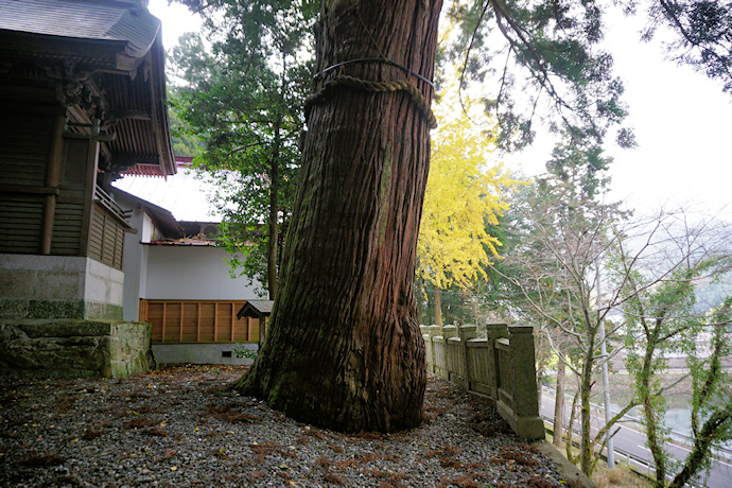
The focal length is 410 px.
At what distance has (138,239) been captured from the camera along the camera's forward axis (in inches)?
491

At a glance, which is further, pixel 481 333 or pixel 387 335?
pixel 481 333

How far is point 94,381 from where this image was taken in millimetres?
4977

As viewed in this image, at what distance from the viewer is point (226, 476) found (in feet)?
7.25

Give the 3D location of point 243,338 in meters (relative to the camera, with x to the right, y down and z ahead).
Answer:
(-4.08, 3.16, 13.73)

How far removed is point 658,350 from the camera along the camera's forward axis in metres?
9.35

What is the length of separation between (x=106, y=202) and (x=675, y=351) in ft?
37.6

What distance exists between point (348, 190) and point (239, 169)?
6543mm

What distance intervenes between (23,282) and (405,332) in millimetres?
5477

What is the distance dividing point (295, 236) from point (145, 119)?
6.11 meters

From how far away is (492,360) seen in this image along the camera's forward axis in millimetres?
4684

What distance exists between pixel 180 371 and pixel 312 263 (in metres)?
5.35

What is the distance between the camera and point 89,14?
21.9 ft

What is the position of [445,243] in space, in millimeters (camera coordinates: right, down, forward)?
(2640, -18, 13789)

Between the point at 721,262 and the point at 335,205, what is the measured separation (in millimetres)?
8816

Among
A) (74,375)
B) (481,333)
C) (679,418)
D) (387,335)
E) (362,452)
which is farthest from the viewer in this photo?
(679,418)

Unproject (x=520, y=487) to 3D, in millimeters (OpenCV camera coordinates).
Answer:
(990, 1562, 2648)

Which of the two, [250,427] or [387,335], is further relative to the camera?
[387,335]

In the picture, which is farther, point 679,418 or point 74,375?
point 679,418

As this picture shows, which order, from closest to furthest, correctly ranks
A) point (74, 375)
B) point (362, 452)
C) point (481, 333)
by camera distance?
point (362, 452), point (74, 375), point (481, 333)

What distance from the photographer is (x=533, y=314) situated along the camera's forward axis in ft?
56.5

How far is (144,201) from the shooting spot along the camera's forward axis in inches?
459

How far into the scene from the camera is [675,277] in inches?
345
